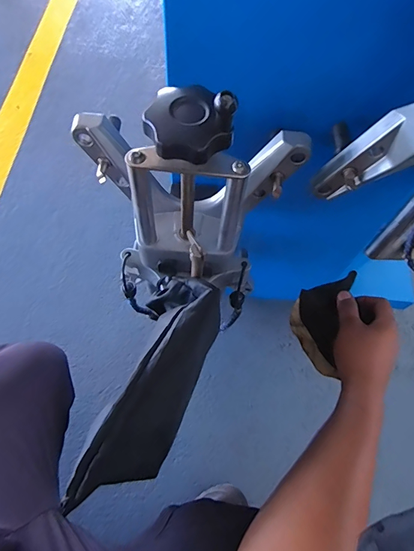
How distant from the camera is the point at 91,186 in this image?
1154mm

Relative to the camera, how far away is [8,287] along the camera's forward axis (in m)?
1.003

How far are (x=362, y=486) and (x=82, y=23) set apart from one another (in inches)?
68.30

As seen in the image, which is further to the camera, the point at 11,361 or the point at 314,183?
the point at 11,361

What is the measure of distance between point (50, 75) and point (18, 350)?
112.3 centimetres

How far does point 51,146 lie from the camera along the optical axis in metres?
1.197

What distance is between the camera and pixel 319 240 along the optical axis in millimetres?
660

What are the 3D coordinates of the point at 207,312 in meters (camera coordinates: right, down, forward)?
(0.000, 0.041, 0.424)

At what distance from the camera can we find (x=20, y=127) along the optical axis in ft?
4.028

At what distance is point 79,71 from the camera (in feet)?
4.501

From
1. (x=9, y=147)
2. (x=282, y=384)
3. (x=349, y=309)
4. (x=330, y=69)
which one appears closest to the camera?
(x=330, y=69)

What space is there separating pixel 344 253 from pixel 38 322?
2.446 ft

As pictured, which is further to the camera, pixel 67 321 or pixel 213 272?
pixel 67 321

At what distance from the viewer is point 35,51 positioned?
4.593 feet

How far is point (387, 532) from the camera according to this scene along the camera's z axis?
0.771 ft

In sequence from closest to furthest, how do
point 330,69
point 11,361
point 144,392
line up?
point 144,392
point 330,69
point 11,361

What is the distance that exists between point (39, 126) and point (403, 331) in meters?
1.259

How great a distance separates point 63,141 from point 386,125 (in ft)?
3.559

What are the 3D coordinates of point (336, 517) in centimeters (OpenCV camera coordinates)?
(11.1, 20.8, 33.0)

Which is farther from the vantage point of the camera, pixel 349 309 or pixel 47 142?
pixel 47 142

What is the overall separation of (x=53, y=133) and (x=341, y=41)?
1.048 metres

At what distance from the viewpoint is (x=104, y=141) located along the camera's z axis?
39.5 centimetres

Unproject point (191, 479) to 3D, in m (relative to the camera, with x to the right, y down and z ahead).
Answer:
(-0.033, 0.440, 0.824)
